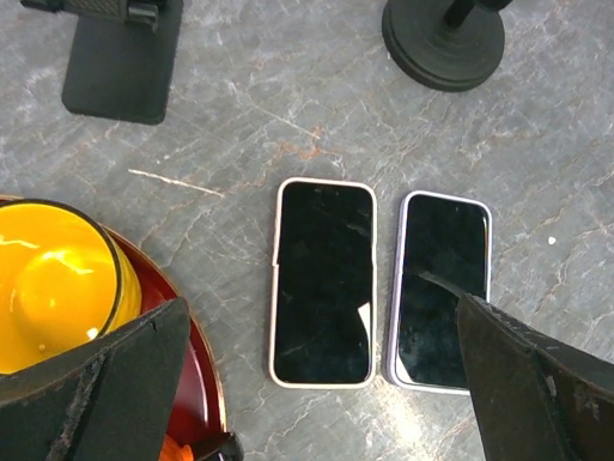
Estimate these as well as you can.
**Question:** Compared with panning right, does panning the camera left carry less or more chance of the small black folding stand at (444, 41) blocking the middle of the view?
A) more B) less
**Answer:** B

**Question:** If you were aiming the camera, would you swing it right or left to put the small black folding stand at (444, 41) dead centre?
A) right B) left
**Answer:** A

